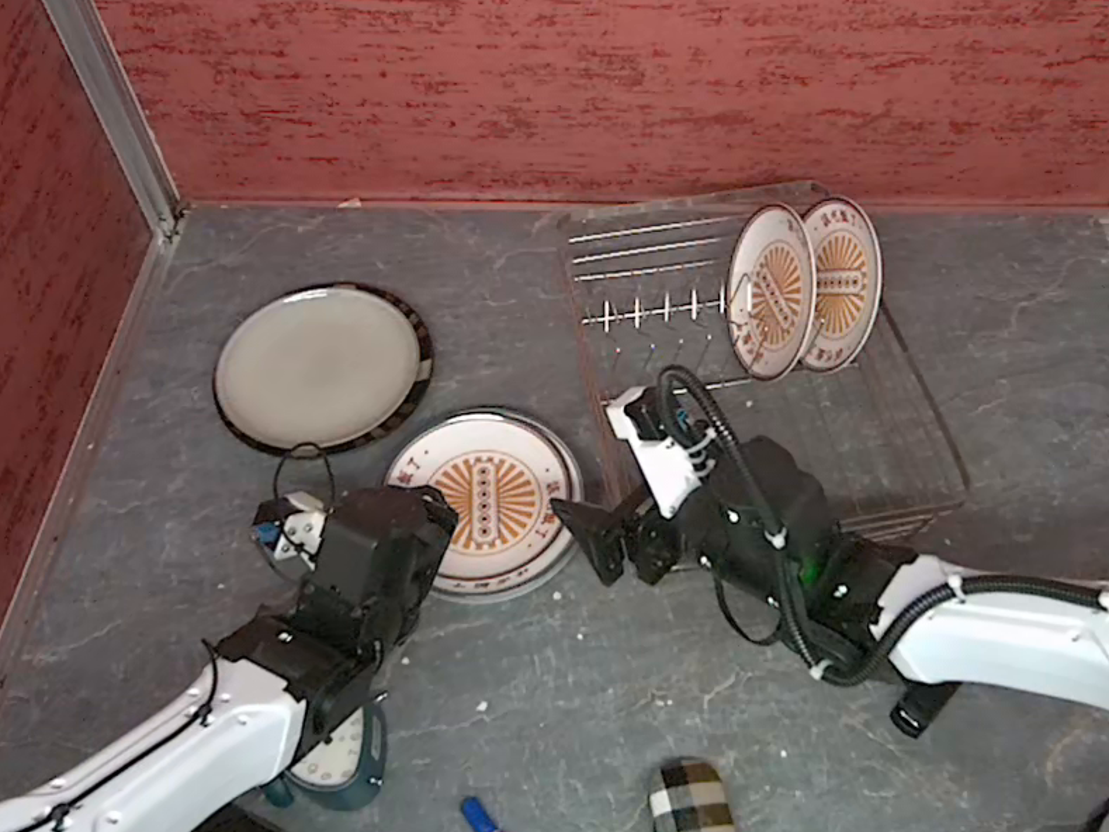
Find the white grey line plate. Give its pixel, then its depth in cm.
(329, 367), 105.7 cm
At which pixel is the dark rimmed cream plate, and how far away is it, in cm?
(311, 370), 105.6 cm
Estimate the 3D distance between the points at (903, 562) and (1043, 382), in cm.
54.0
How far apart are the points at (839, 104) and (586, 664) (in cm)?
67.0
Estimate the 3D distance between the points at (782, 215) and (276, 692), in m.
0.65
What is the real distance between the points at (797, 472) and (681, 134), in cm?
62.4
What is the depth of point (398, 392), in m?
1.04
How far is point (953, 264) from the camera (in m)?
1.20
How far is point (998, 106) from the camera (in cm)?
117.0
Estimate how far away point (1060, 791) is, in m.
0.83
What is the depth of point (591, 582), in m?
0.94
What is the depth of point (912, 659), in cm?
61.5
